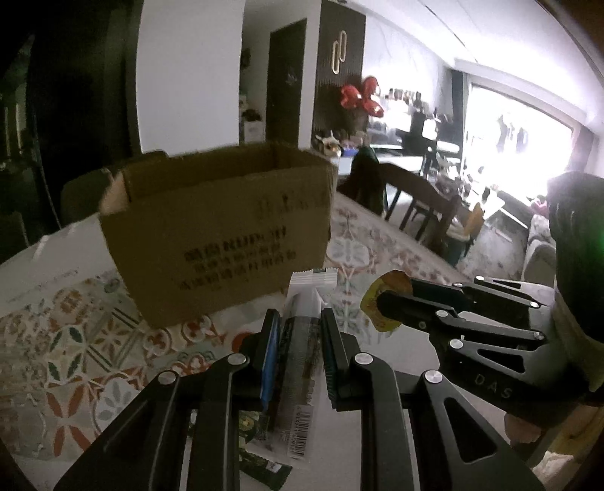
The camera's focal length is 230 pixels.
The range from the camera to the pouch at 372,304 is 16.0 centimeters.
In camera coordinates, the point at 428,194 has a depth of 51.4 centimeters.
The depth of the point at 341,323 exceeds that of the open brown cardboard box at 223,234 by 5.7 centimeters.
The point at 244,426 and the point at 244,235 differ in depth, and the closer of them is the point at 244,426.
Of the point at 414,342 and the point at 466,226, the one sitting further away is the point at 466,226.
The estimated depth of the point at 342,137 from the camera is 238.8 centimeters.
